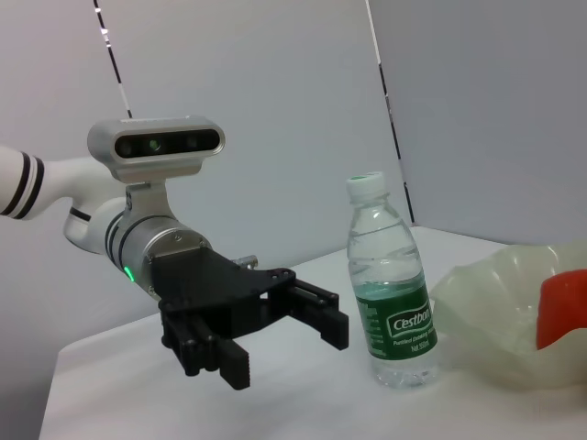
Prompt: Could you figure out which of the fruit plate near (x=486, y=313) and pixel (x=503, y=100) is farther away?
(A) the fruit plate near (x=486, y=313)
(B) pixel (x=503, y=100)
Response: (B) pixel (x=503, y=100)

Prompt: distance the bottle near (x=394, y=303) and the fruit plate near (x=486, y=313)
(A) 8.0cm
(B) 12.5cm
(C) 5.2cm
(D) 19.3cm
Response: (B) 12.5cm

Prompt: How far away does pixel (x=268, y=397) sit from the point where this was shot?
(A) 104.4cm
(B) 50.3cm
Response: (B) 50.3cm

Prompt: In three-dimensional space, how far apart are pixel (x=185, y=35) and pixel (x=235, y=269)?
(A) 57.7cm
(B) 38.1cm
Response: (A) 57.7cm

Prompt: Tell me how far into the scene the bottle near (x=394, y=303) sits, measured from the camera.
(A) 10.5cm
(B) 44.1cm
(C) 21.5cm
(D) 5.1cm
Response: (B) 44.1cm

Prompt: Does the camera see pixel (x=235, y=269) at a greater distance than pixel (x=185, y=35)?
(A) No
(B) Yes
Response: (A) No

